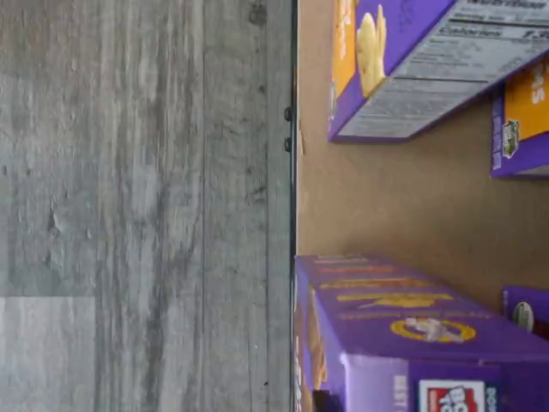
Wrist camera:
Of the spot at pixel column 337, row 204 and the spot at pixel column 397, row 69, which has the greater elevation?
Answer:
The spot at pixel column 397, row 69.
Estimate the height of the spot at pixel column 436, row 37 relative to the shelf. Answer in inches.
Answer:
Approximately 6.6 inches.
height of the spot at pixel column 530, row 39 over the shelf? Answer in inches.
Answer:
Approximately 6.6 inches.
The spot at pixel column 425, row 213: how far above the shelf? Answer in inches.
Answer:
Approximately 0.0 inches.
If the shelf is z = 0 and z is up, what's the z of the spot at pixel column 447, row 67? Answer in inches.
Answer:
Approximately 5.6 inches.
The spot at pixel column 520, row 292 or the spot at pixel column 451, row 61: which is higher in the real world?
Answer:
The spot at pixel column 451, row 61.
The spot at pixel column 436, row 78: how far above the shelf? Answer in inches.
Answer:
Approximately 5.1 inches.
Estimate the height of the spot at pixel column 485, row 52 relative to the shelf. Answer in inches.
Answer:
Approximately 6.2 inches.
